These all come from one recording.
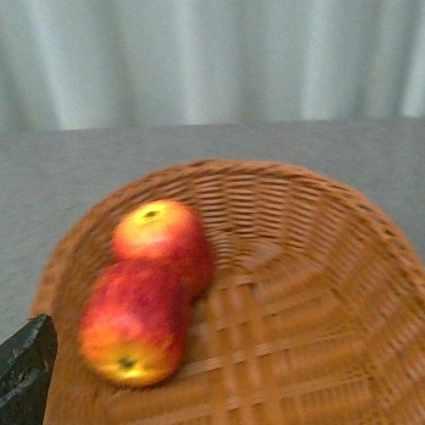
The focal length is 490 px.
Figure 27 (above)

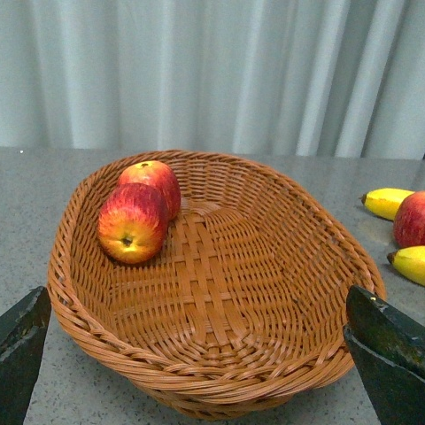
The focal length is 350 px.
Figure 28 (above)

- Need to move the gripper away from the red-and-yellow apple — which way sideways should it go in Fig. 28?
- Right
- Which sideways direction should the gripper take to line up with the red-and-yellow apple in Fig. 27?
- Left
